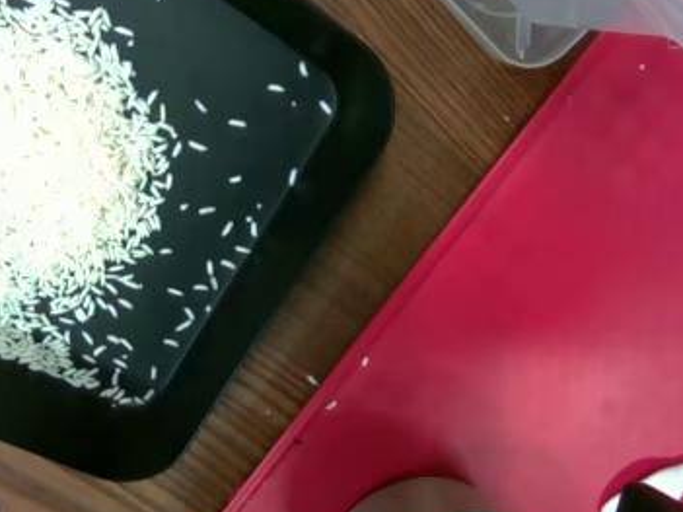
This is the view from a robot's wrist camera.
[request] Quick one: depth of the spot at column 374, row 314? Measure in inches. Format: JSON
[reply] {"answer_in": 11.4}
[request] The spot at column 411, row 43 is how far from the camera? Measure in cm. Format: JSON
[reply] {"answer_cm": 25.5}
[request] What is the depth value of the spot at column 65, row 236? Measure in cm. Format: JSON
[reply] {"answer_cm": 24.0}
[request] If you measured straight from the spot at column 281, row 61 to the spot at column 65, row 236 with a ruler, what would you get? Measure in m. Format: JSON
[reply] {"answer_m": 0.107}
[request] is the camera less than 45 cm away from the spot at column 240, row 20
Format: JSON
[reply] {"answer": true}
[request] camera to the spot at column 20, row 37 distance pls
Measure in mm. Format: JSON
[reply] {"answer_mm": 217}
